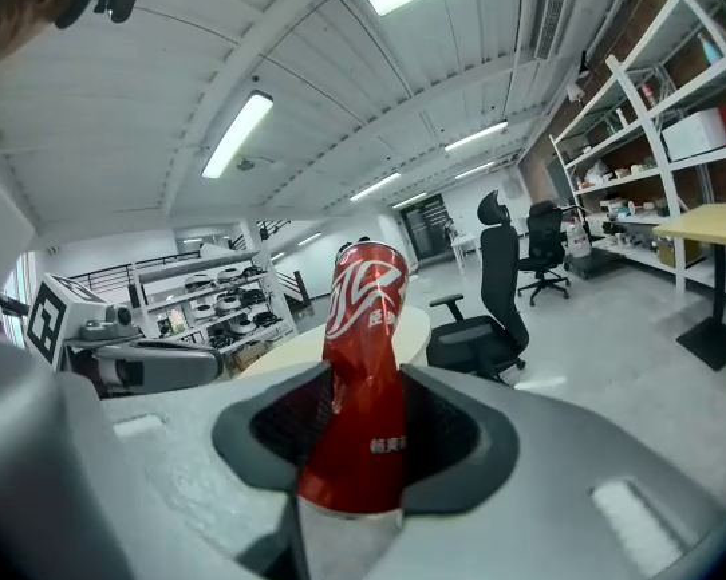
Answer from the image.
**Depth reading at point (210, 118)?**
3.4 ft

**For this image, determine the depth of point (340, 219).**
15.2 ft

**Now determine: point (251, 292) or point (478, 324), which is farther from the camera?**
point (251, 292)

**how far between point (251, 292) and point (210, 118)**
7.2 ft

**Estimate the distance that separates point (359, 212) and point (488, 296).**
13.3 ft

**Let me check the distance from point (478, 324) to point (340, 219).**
13.8 ft

